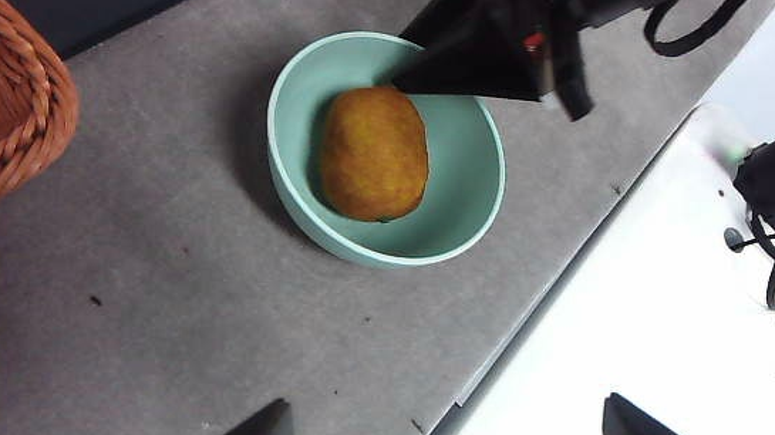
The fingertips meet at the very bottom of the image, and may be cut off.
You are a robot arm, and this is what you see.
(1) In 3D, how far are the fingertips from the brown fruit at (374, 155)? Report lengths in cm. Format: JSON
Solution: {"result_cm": 20.5}
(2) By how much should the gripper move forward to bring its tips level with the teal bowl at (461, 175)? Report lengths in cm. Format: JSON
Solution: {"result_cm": 24.0}
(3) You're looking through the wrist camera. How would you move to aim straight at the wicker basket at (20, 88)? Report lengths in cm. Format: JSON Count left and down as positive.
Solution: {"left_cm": 15.8, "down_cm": -4.7}
